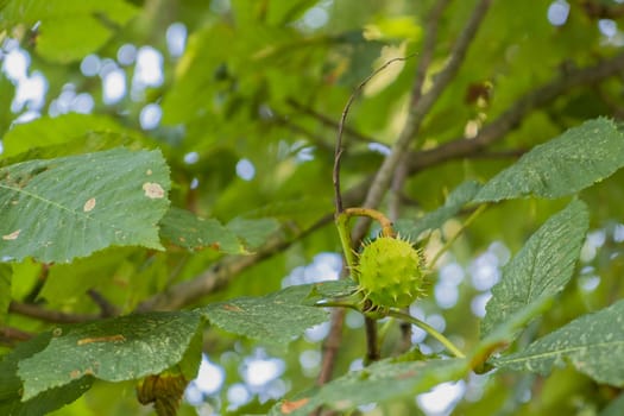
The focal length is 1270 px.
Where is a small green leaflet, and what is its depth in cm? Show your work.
Pixel: (111, 350)
Opposite edges: (18, 373), (199, 326)
Size in the image = sqrt((199 - 18)**2 + (373 - 326)**2) = 187 px
True size ~ 10.8 cm
Distance from the camera = focal length * true size / size in the image = 1270 * 10.8 / 187 = 73.3 cm
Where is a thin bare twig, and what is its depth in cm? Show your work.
Pixel: (341, 130)
Opposite edges: (335, 213), (392, 58)
Size in the image = sqrt((392 - 335)**2 + (213 - 58)**2) = 165 px
True size ~ 10.1 cm
Distance from the camera = focal length * true size / size in the image = 1270 * 10.1 / 165 = 77.7 cm
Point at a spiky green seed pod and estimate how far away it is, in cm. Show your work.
Pixel: (390, 272)
Opposite edges: (377, 239), (405, 306)
Size in the image = sqrt((405 - 377)**2 + (306 - 239)**2) = 73 px
True size ~ 4.5 cm
Distance from the camera = focal length * true size / size in the image = 1270 * 4.5 / 73 = 78.3 cm
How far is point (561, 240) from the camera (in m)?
0.797
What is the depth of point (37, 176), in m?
0.790
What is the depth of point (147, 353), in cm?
72.6
